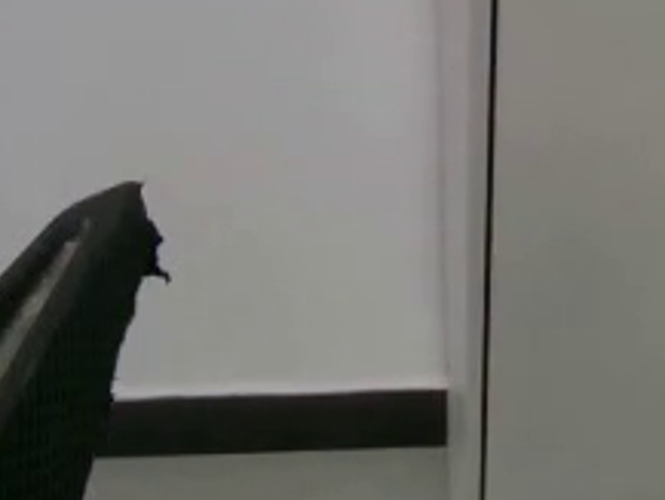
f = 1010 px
[request] What's the z-distance of the point at (642, 342) from the camera? Roughly is fine. Write numbers in words.
[reply] five hundred eighty-eight millimetres
[request] What depth would a depth sensor at the camera report for the point at (467, 492)? Roughly is fine. Write numbers in words.
[reply] six hundred sixty-six millimetres
[request] Report the depth value at the point at (216, 59). Roughly is fine. Write numbers in words.
[reply] eight hundred three millimetres
